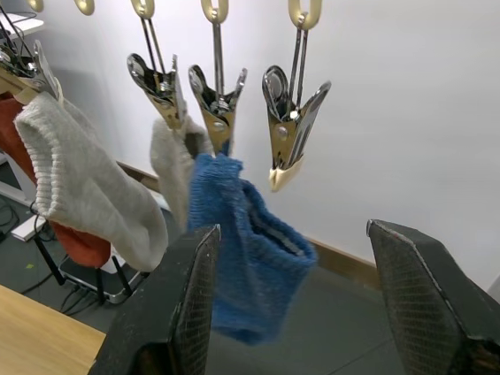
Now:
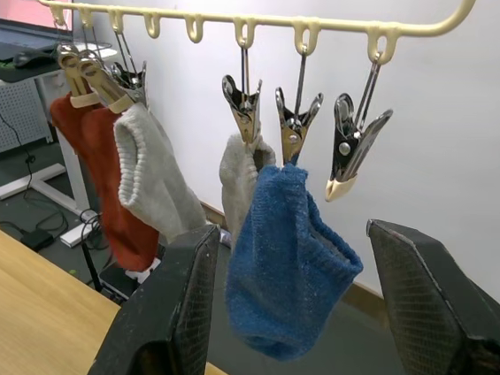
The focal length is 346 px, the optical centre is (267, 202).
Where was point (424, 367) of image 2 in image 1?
on the gripper
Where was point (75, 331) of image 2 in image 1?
[14, 349]
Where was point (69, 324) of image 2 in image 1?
[6, 342]
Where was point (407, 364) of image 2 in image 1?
on the gripper
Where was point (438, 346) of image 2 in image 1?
on the gripper
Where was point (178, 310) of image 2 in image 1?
on the gripper
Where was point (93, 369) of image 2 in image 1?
on the gripper
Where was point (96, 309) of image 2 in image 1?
[37, 320]
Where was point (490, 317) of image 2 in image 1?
on the gripper
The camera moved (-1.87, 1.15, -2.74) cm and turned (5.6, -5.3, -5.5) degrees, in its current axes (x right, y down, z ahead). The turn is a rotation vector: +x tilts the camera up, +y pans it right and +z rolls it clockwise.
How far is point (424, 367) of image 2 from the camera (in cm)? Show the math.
Match in image 1: it moves with the camera, so can't triangulate
Depth by eye ≈ 7.0 cm
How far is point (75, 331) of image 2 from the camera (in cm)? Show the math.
Match in image 1: (14, 349)
Lens distortion: too large to triangulate
Depth by eye ≈ 32.3 cm
